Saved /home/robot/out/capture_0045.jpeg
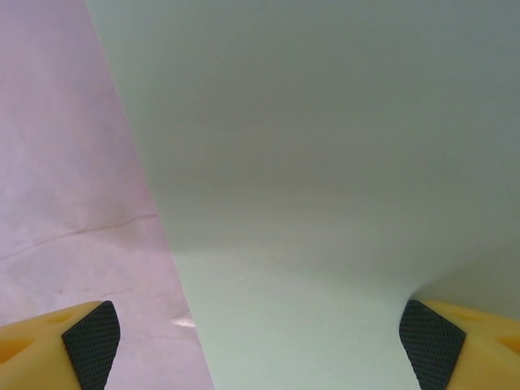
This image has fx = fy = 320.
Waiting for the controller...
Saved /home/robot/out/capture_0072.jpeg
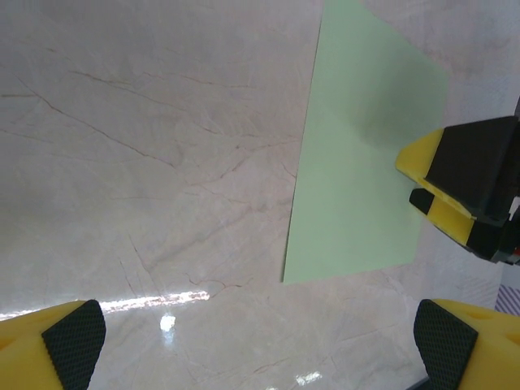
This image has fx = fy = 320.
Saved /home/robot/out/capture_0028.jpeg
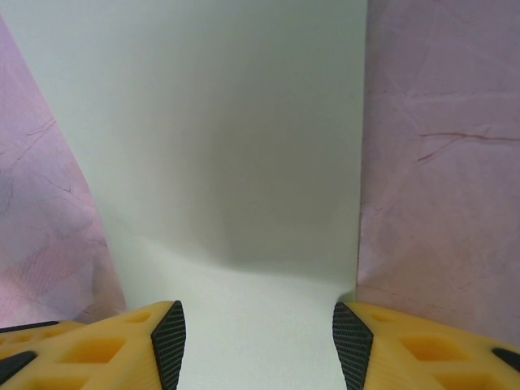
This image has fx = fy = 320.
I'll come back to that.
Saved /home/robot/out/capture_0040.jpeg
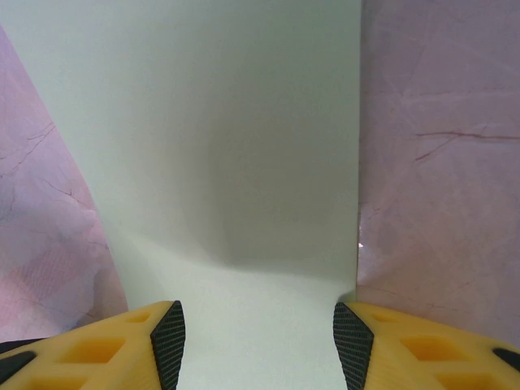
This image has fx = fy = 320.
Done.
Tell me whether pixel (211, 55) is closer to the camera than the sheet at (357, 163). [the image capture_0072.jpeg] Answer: yes
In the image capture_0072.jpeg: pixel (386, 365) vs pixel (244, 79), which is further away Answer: The farther one is pixel (386, 365).
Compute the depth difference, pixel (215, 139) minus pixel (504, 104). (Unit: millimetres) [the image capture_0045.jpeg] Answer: The gap is 22 mm.
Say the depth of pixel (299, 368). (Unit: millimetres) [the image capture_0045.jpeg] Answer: Approximately 111 mm.
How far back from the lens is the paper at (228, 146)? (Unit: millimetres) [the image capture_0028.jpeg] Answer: That's 85 mm.
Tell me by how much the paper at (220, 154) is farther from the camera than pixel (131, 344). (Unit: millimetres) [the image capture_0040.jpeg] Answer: About 22 mm further away.
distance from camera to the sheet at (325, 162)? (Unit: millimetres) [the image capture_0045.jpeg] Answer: About 80 mm from the camera.
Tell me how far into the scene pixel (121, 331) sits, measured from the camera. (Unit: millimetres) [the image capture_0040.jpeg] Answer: Looks like 71 mm.
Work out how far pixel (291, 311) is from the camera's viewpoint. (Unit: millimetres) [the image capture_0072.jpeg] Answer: 224 mm from the camera.
